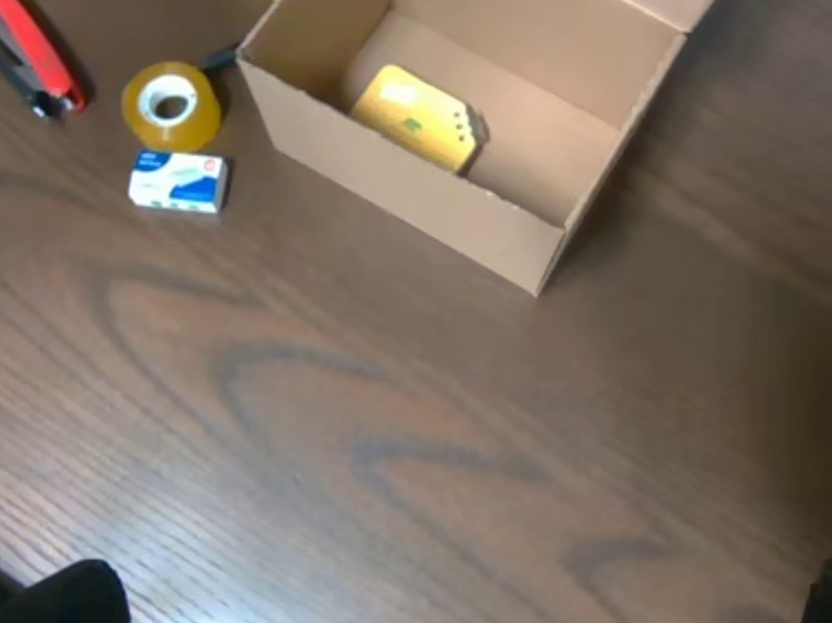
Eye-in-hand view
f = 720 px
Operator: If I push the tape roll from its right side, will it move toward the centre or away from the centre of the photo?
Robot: Away from the centre
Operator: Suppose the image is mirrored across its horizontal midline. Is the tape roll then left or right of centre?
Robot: Left
